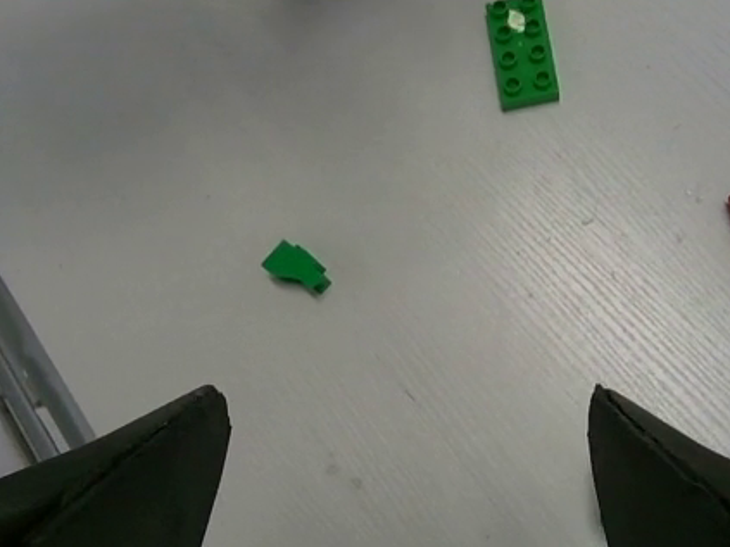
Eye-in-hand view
### Determine whether the gripper is lined up with the green brick at (525, 68) to a tolerance of 4 cm. Answer yes or no.
no

### Where along the depth axis is the green brick at (525, 68), counting from the camera? Reply in plain English.
Around 36.5 cm.

